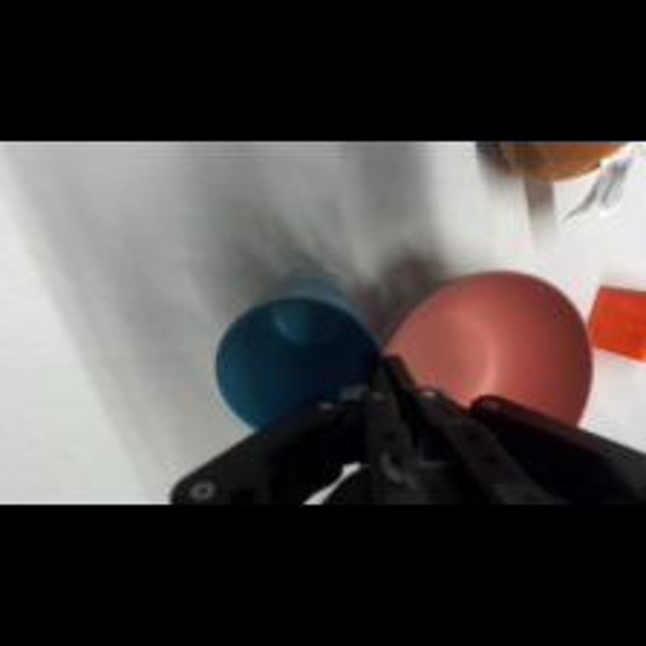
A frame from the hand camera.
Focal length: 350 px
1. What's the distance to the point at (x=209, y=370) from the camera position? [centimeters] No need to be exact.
Around 26 cm.
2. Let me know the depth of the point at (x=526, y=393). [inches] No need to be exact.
Approximately 12 in.
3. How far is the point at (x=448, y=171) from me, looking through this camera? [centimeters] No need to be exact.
Around 27 cm.
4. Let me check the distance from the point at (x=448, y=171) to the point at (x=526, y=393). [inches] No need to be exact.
8 in
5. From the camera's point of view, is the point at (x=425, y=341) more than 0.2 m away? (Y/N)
Y.
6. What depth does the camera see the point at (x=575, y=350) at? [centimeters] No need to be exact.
Somewhere near 26 cm.
